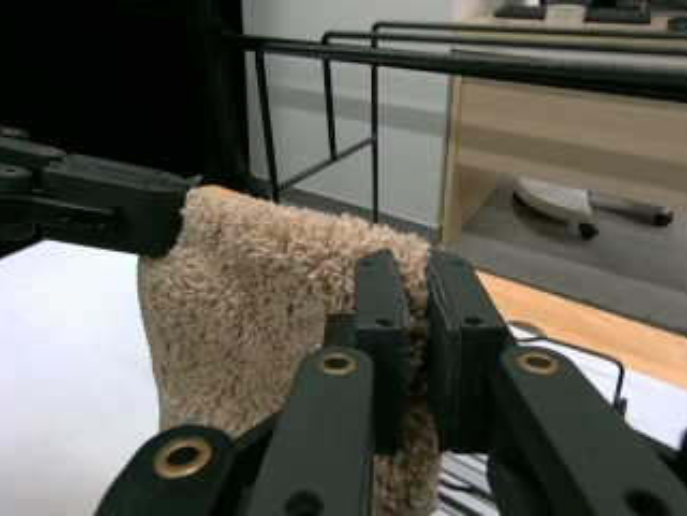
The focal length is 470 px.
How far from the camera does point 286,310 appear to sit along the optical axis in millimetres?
130

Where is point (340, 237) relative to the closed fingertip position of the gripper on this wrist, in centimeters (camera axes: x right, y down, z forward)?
(-1.5, -1.2, 0.7)

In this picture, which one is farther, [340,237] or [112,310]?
[112,310]

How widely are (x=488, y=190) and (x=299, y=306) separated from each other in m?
1.963

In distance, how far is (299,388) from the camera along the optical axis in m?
0.065

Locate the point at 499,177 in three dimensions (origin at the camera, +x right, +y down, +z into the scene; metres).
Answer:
(0.710, -0.367, 2.093)

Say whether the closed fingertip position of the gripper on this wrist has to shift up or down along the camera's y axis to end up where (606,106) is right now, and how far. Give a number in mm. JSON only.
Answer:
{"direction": "up", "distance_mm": 411}

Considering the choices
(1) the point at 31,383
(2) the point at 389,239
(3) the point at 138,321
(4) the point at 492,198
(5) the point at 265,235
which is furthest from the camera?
(4) the point at 492,198

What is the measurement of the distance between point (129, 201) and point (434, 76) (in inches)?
54.64

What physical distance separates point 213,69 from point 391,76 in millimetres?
575

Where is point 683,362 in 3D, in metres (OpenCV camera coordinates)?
(0.312, 0.096, 0.410)

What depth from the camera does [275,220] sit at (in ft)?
0.434

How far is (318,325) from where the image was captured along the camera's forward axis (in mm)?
124

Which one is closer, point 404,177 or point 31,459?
point 31,459

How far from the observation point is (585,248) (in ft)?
5.389

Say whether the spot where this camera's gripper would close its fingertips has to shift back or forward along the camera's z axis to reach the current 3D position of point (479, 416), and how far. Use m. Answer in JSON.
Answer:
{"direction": "back", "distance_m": 0.034}

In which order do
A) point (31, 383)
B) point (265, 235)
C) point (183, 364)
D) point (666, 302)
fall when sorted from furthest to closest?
point (666, 302), point (31, 383), point (183, 364), point (265, 235)

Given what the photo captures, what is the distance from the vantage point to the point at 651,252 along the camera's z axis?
1597 mm

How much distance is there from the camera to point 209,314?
151 mm

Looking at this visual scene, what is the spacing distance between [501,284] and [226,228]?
438 millimetres

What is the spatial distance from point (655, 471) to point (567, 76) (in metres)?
1.049

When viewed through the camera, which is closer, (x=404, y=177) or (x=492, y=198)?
(x=404, y=177)

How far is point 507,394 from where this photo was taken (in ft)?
0.214

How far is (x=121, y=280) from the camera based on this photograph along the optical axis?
524 millimetres

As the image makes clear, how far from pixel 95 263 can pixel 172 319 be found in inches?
18.10

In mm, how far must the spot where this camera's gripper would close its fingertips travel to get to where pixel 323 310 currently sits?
23

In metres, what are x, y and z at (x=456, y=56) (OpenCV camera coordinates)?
(0.257, -0.458, 1.049)
